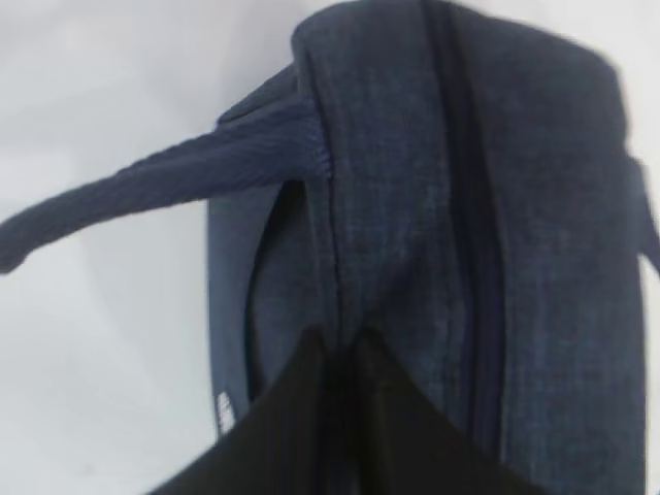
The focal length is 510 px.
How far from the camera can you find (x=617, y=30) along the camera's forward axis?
0.327m

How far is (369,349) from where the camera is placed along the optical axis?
0.104m

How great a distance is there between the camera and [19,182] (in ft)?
1.046

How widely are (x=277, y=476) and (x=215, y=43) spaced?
303mm

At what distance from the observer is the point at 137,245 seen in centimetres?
31.9

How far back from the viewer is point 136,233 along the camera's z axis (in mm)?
319

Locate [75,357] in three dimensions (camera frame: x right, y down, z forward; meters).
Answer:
(-0.158, 0.079, 0.318)

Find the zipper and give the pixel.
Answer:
(469, 258)

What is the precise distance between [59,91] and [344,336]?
11.44 inches

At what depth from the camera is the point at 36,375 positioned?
0.318 m

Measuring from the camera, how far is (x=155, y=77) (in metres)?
0.320

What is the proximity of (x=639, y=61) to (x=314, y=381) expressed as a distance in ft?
1.108

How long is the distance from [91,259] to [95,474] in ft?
0.439

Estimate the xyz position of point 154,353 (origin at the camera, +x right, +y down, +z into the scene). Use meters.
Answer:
(-0.110, 0.076, 0.318)

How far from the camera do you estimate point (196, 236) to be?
319 mm
